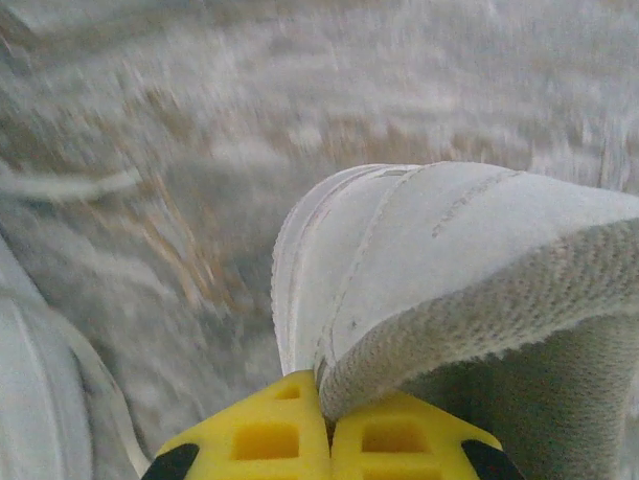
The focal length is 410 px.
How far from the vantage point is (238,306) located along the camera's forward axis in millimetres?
199

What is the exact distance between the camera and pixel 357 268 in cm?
8.2

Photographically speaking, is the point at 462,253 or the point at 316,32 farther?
the point at 316,32

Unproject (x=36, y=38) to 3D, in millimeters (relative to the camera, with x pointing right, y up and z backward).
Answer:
(-133, 95, -192)

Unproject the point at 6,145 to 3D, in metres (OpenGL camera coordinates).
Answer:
(-0.143, 0.043, -0.186)

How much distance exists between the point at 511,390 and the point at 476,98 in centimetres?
18.1

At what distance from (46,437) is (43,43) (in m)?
0.174

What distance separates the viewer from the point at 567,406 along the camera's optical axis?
0.085m

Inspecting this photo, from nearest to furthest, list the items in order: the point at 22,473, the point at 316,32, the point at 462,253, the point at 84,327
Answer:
the point at 462,253 → the point at 22,473 → the point at 84,327 → the point at 316,32

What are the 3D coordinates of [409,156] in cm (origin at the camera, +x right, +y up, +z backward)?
(4.8, 4.5, -22.0)

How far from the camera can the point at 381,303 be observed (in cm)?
6.8

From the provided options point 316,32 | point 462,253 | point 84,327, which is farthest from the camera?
point 316,32

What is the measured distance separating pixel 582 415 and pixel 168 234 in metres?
0.173

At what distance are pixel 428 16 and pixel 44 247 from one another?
0.755 ft

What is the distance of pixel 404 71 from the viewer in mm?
223

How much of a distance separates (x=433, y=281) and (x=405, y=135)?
17.3 cm

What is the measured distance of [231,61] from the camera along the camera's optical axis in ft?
0.680

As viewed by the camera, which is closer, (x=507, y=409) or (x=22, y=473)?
(x=507, y=409)

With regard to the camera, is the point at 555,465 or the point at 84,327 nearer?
the point at 555,465

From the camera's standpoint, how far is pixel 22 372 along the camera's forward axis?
14.7 cm

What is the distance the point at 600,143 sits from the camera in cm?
24.2

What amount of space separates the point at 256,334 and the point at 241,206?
0.063 meters

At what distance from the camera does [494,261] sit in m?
0.056
